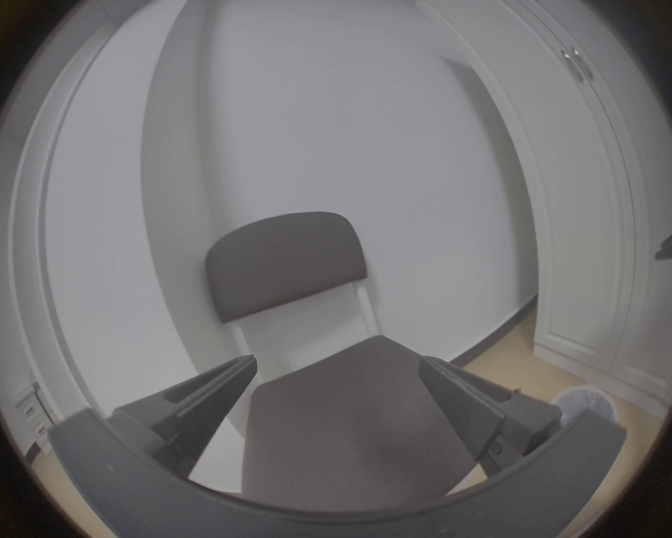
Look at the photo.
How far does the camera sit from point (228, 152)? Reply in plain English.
That's 461 millimeters.
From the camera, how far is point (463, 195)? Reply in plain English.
It's about 614 millimeters away.
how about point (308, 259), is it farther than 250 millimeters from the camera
Yes
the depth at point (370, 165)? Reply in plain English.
Its depth is about 544 millimeters.
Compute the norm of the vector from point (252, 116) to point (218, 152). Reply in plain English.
The distance is about 168 millimeters.
